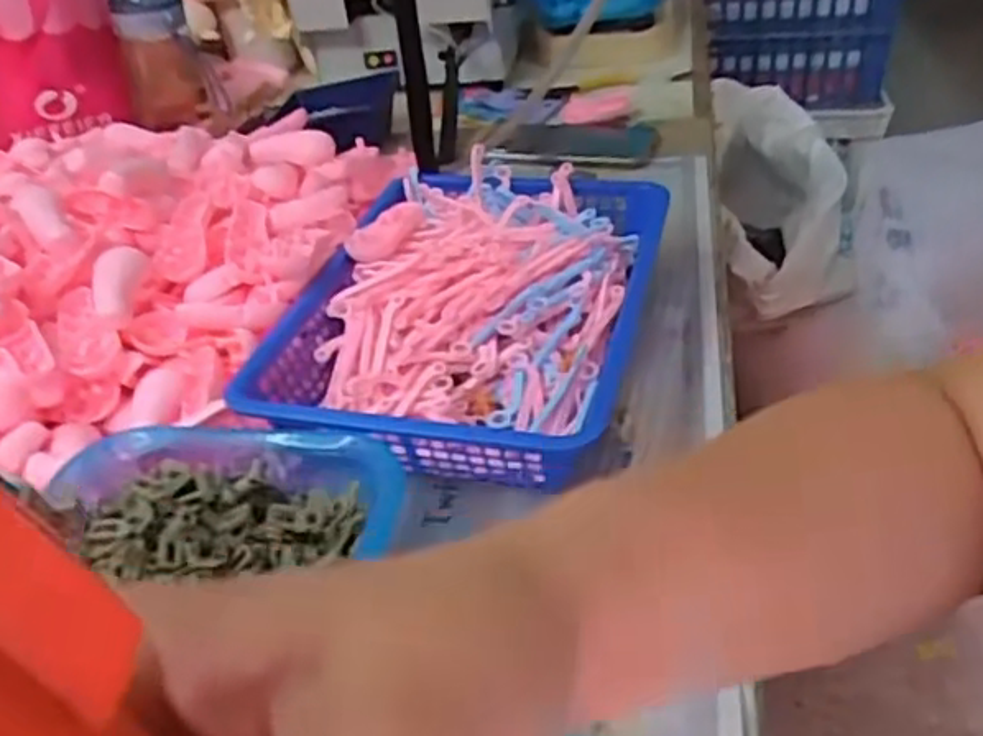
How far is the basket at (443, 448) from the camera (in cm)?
59.1
